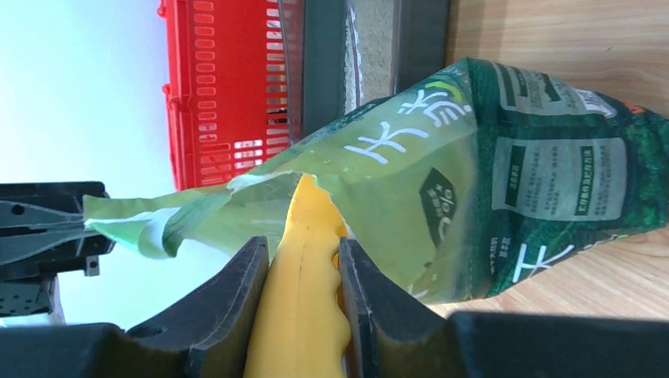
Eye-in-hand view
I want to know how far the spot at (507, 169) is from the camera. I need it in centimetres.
That's 22.9cm.
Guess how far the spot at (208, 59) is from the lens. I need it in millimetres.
The depth is 570mm.
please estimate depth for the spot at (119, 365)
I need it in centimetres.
The camera is 3.5cm from the spot at (119, 365).
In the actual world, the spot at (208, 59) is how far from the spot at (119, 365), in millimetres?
Roughly 588mm in a straight line.
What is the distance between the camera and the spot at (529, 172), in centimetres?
About 23.2cm from the camera.
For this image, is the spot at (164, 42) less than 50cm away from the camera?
no
